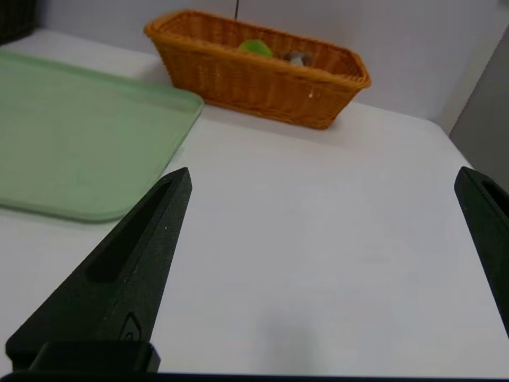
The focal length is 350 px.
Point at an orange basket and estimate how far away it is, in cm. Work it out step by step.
Location: (263, 84)
Edges: (155, 46), (355, 94)
Size in pixels = sqrt((355 - 155)**2 + (94 - 46)**2) = 206 px
Real size ~ 25.3 cm
Depth = focal length * real size / size in pixels = 350 * 25.3 / 206 = 43.0 cm
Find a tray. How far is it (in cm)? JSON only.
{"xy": [55, 138], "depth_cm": 33.5}
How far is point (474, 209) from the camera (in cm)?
10.6
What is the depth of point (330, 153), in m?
0.44
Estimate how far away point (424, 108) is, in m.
0.64
